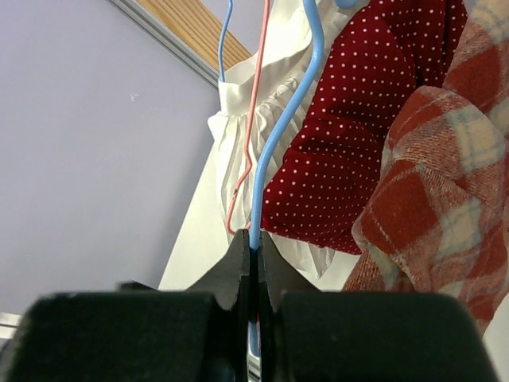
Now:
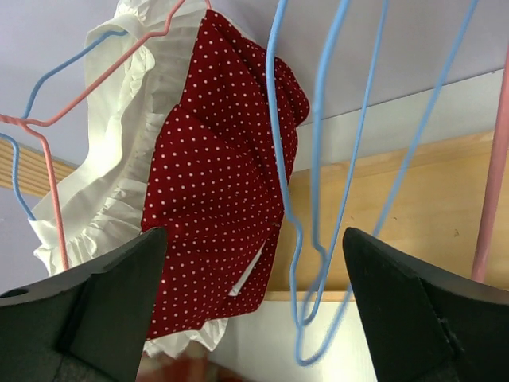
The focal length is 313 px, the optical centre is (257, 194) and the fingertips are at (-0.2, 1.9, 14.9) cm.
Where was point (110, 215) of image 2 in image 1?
[279, 101]
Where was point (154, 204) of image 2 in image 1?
[326, 99]
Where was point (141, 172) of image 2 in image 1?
[312, 69]
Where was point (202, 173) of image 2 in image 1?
[374, 80]
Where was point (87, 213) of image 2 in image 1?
[265, 92]
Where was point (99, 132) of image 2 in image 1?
[283, 20]
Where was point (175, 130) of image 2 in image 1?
[360, 30]
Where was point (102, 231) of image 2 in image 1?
[271, 113]
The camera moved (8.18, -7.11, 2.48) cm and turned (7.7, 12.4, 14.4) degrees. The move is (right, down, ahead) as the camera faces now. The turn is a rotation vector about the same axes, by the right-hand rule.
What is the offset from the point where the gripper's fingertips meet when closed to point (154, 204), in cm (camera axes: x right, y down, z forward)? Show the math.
Match in image 1: (326, 99)
Lens distortion: small
Without the rotation = (326, 99) rotated by (-7.7, -12.4, -14.4) degrees = (237, 139)
Shift in x = 237 − 154 = 83 px
Pixels from centre = 237 − 257 = -20 px
Depth = (focal length × move right − pixels from centre × move ahead) ÷ shift = (313 × 8.18 − (-20) × 2.48) ÷ 83 = (2560.34 − (-49.6)) ÷ 83 = 2609.94 ÷ 83 = 31.4 cm
Right of the camera = (x − centre x) × depth ÷ focal length = (154 − 257) × 31.4 ÷ 313 = -10.3 cm
Down from the camera = (y − centre y) × depth ÷ focal length = (204 − 194) × 31.4 ÷ 313 = 1.0 cm
From the fingertips = (right, down, depth) − fingertips = (-10.3, 1.0, 31.4) − (-0.2, 1.9, 14.9) = (-10.1, -0.9, 16.5) cm
Between the fingers? no
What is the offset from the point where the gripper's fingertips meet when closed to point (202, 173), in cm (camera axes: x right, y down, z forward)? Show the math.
Match in image 1: (374, 80)
Lens distortion: small
Without the rotation = (374, 80) rotated by (-7.7, -12.4, -14.4) degrees = (275, 114)
Shift in x = 275 − 202 = 73 px
Pixels from centre = 275 − 257 = 18 px
Depth = (focal length × move right − pixels from centre × move ahead) ÷ shift = (313 × 8.18 − 18 × 2.48) ÷ 73 = (2560.34 − 44.64) ÷ 73 = 2515.7 ÷ 73 = 34.5 cm
Right of the camera = (x − centre x) × depth ÷ focal length = (202 − 257) × 34.5 ÷ 313 = -6.1 cm
Down from the camera = (y − centre y) × depth ÷ focal length = (173 − 194) × 34.5 ÷ 313 = -2.3 cm
From the fingertips = (right, down, depth) − fingertips = (-6.1, -2.3, 34.5) − (-0.2, 1.9, 14.9) = (-5.9, -4.2, 19.6) cm
Between the fingers? no
